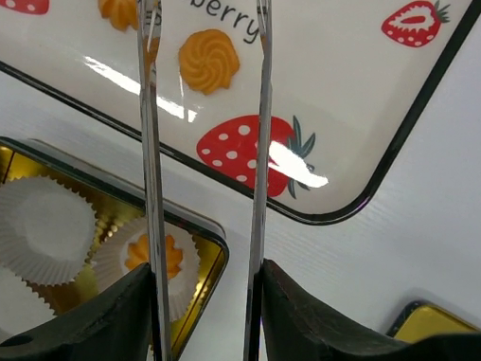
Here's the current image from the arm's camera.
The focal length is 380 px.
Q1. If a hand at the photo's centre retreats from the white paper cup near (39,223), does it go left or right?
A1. right

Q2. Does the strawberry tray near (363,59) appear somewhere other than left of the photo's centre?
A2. yes

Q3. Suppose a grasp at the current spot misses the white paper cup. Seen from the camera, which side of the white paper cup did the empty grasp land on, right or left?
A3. right

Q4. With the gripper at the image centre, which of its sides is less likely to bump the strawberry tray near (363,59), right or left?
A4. left

